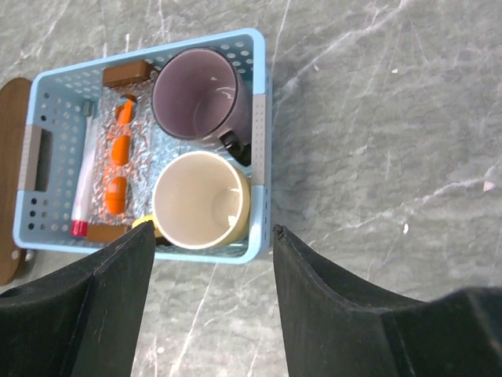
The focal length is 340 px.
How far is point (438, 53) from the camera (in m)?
0.321
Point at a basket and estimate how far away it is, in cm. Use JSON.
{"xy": [65, 86], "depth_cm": 43.2}
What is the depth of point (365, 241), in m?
0.321
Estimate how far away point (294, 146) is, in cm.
36.2
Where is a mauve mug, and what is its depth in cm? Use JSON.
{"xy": [201, 96], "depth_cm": 38.1}
